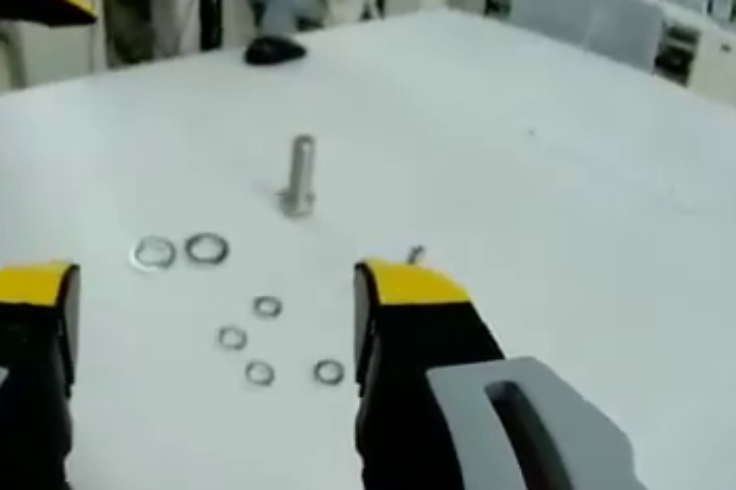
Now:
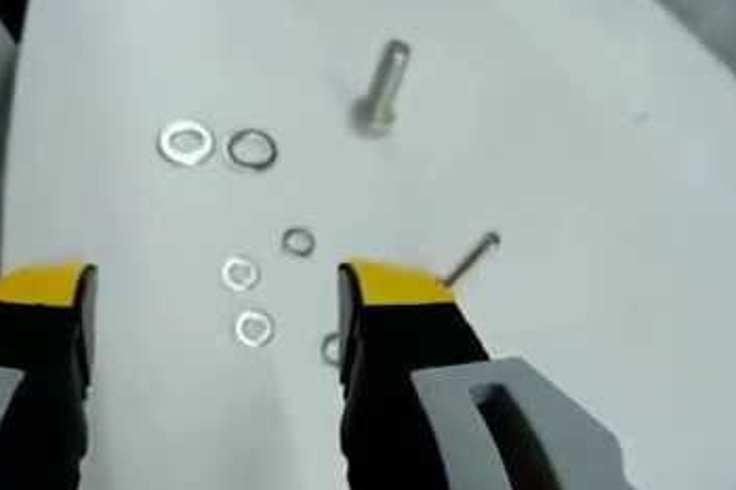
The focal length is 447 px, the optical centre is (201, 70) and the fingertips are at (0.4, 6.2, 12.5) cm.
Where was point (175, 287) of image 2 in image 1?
[175, 362]
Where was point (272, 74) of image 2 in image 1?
[204, 187]
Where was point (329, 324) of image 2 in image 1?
[319, 352]
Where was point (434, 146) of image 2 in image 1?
[357, 213]
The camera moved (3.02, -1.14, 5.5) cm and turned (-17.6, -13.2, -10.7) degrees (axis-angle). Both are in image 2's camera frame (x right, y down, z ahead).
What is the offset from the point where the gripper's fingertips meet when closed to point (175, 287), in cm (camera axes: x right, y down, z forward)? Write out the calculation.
Same point in image 1: (175, 362)
Lens distortion: too large to triangulate
Depth ≈ 20.1 cm
Right of the camera ≈ -1.2 cm
Down from the camera ≈ 10.6 cm
From the fingertips = (right, down, depth) - fingertips = (-1.2, 10.6, 20.1) - (0.4, 6.2, 12.5) = (-1.6, 4.4, 7.6) cm
Would the fingertips close on that exact spot? no
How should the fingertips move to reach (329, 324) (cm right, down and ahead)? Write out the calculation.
Same point in image 1: (319, 352)
Lens distortion: too large to triangulate
Depth ≈ 18.4 cm
Right of the camera ≈ 6.2 cm
Down from the camera ≈ 12.3 cm
From the fingertips = (right, down, depth) - fingertips = (6.2, 12.3, 18.4) - (0.4, 6.2, 12.5) = (5.8, 6.1, 5.9) cm
Would the fingertips close on that exact spot? no
